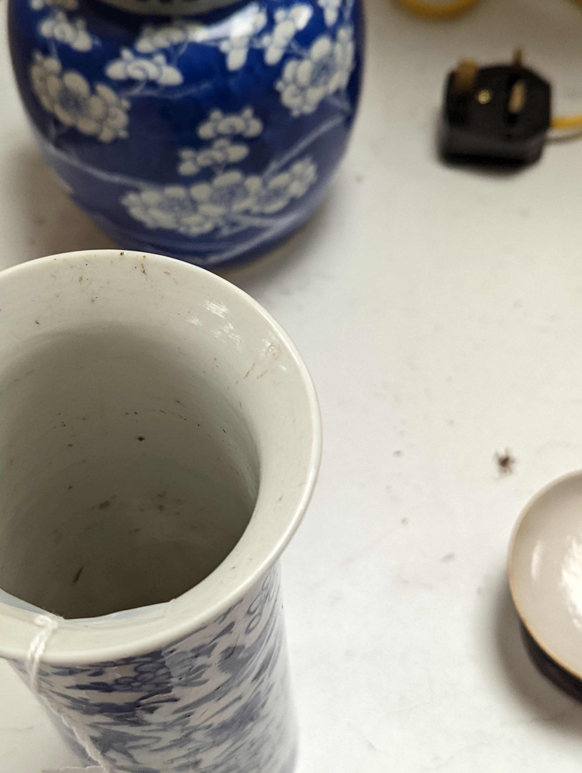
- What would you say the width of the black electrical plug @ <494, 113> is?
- Around 4.9 cm across.
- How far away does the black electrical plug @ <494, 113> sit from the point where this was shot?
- About 53.0 cm.
